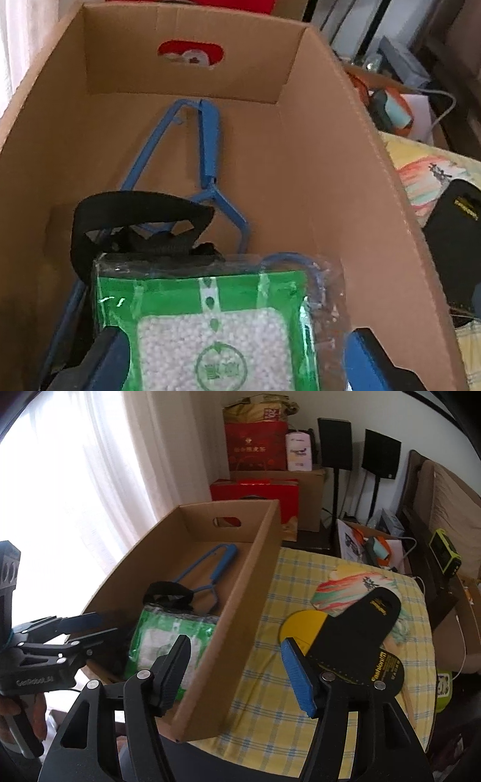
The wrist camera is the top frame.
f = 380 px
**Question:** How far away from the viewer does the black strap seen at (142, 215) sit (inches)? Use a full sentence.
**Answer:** In camera coordinates, the black strap seen at (142, 215) has a depth of 9.3 inches.

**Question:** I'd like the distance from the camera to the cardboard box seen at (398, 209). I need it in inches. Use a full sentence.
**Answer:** From where the picture was taken, the cardboard box seen at (398, 209) is about 8.1 inches away.

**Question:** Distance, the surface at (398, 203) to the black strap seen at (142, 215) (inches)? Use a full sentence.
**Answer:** Measured in 3D, the distance from the surface at (398, 203) to the black strap seen at (142, 215) is 6.2 inches.

